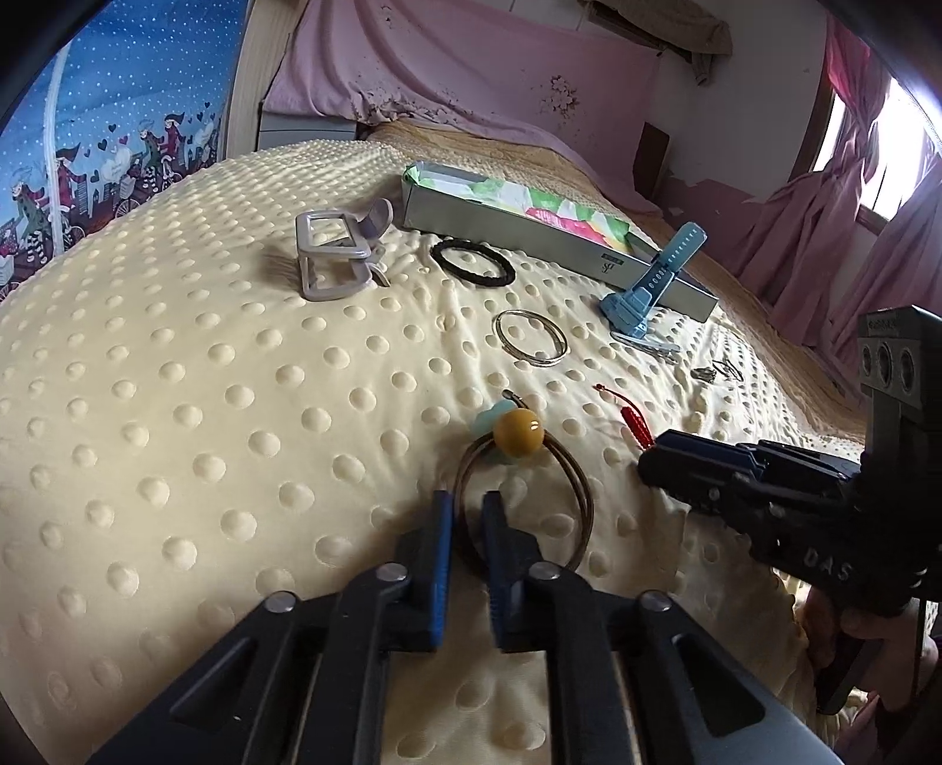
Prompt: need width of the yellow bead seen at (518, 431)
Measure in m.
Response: Approximately 0.017 m.

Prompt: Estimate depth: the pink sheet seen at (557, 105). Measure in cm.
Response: 122.0 cm, roughly.

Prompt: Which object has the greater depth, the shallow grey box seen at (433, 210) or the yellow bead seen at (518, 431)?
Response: The shallow grey box, it's more distant.

